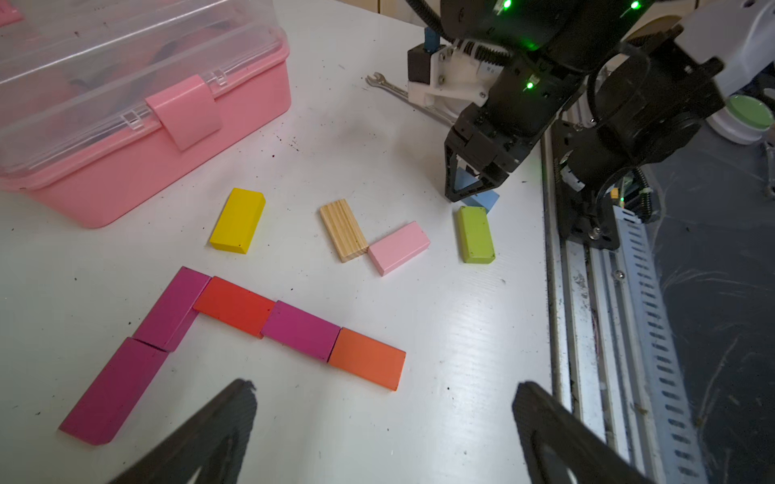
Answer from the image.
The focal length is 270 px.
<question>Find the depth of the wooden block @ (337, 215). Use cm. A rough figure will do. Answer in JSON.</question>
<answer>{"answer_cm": 28}</answer>
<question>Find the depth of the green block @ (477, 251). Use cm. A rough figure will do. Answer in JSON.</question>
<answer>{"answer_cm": 28}</answer>
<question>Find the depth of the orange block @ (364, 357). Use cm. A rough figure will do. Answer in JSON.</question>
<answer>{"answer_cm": 22}</answer>
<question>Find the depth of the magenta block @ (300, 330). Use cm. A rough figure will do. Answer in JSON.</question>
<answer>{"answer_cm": 23}</answer>
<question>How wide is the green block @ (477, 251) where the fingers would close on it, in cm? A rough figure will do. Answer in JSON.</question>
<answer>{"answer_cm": 3}</answer>
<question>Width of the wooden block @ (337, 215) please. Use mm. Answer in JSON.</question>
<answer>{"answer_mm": 29}</answer>
